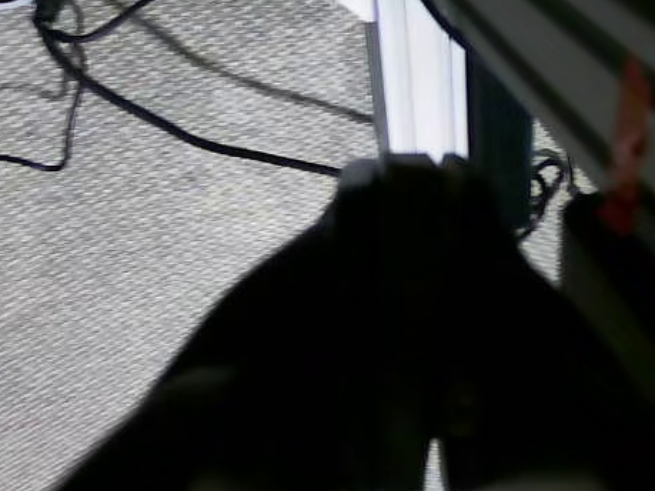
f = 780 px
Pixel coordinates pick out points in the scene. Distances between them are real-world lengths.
Tell me the distance between the spot at pixel (156, 296) and the spot at pixel (308, 183).
It comes to 6.8 inches.
Estimate the real-world distance between the spot at pixel (32, 357) and the spot at pixel (197, 107).
They're about 11.2 inches apart.
the depth at the spot at pixel (186, 227)?
Around 26.5 inches.
